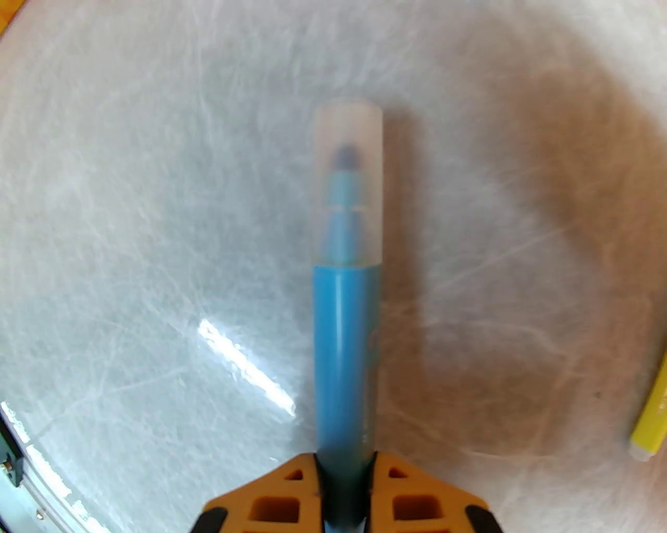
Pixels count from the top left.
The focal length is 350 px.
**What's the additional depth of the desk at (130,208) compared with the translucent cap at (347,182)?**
approximately 3.0 centimeters

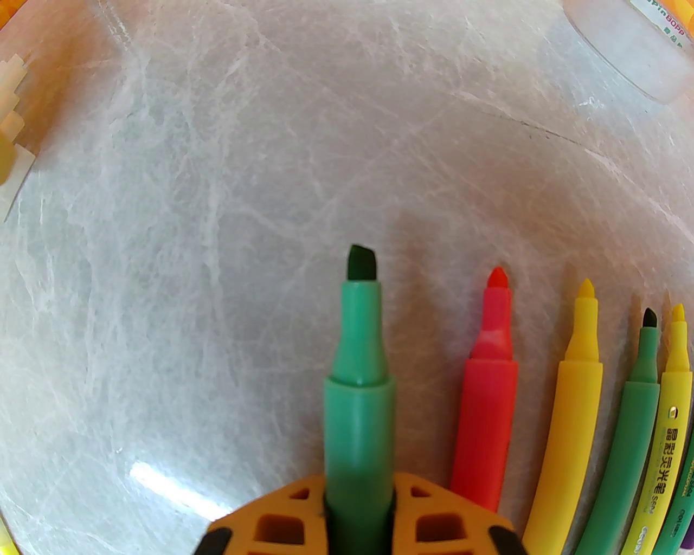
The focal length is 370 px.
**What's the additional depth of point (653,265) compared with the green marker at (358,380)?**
approximately 3.7 centimeters

